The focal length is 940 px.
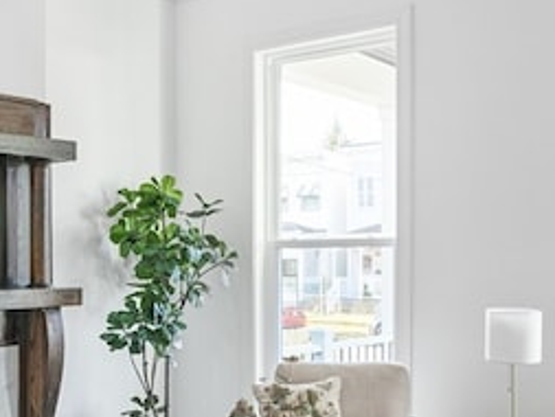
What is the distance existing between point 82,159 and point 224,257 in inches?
37.8

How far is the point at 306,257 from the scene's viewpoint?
538cm

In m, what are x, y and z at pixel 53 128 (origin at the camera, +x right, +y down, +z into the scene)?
(-1.20, -0.42, 5.03)

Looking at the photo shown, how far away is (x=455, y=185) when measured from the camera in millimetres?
4691

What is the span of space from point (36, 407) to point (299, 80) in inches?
97.9

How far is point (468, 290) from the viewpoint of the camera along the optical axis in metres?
4.62

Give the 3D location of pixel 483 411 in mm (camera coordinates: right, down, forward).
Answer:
(994, 982, 4527)

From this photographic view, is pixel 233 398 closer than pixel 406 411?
No

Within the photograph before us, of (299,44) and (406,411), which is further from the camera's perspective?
(299,44)

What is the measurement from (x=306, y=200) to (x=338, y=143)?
1.23 feet

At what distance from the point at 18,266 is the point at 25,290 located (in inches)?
5.6

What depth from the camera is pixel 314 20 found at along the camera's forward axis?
5.27m

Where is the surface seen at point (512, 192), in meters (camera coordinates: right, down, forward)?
(1.10, -0.07, 4.52)

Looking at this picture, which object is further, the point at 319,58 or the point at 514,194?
the point at 319,58

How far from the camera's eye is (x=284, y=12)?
5.41m

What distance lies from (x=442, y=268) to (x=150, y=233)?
4.98 feet

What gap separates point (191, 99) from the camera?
5772 mm

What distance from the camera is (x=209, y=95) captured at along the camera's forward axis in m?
5.69

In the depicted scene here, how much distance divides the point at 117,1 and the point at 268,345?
216 cm

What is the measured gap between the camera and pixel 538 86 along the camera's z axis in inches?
177

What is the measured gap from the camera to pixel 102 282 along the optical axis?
5245 mm
